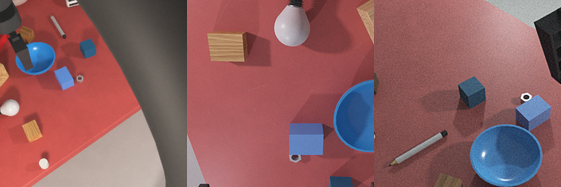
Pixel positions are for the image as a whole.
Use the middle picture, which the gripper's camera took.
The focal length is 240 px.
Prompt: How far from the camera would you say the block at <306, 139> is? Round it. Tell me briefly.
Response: It's about 30 cm away.

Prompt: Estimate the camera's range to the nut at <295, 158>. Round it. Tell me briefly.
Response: Somewhere near 35 cm.

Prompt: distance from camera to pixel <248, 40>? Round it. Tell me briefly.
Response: Its depth is about 29 cm.

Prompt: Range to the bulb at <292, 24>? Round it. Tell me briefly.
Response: Roughly 24 cm from the viewpoint.

